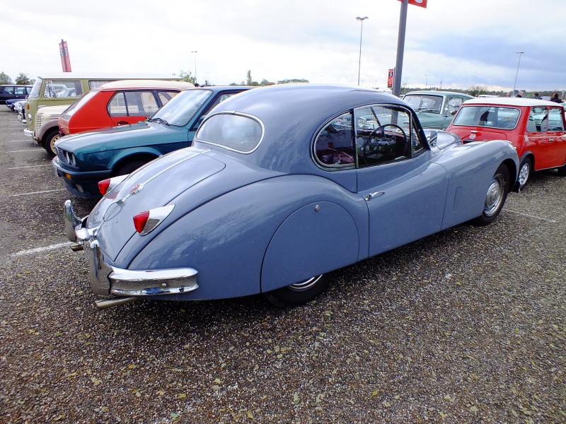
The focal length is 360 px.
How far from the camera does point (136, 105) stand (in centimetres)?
671

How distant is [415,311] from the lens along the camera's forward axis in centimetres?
283

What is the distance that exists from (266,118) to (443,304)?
6.70 ft

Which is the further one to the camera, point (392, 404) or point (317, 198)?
point (317, 198)

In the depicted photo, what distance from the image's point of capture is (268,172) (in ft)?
8.36

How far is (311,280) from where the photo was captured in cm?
284

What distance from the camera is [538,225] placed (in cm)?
460

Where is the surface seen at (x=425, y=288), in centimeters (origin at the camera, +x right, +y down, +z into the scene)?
(124, 67, 314)

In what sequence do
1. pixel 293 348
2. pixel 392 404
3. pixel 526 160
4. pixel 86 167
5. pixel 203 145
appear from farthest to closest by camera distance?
pixel 526 160
pixel 86 167
pixel 203 145
pixel 293 348
pixel 392 404

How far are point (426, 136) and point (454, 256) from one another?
1.27 metres

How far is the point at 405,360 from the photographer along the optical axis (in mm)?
2338

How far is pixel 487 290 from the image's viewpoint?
10.2ft

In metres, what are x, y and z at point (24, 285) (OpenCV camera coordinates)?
(-2.23, 0.64, 3.13)

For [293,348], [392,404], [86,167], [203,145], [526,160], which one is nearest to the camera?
[392,404]

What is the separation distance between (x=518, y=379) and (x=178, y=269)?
84.7 inches

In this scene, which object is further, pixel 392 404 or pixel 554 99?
pixel 554 99

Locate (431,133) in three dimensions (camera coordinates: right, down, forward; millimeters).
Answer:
(1574, -830, 3850)

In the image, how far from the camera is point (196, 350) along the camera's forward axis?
7.88 ft

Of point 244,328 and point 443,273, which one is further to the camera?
point 443,273

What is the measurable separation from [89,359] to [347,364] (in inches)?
64.6

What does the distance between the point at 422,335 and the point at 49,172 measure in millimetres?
7890

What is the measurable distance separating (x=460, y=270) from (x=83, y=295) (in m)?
3.38

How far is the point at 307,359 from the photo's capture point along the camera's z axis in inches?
92.5
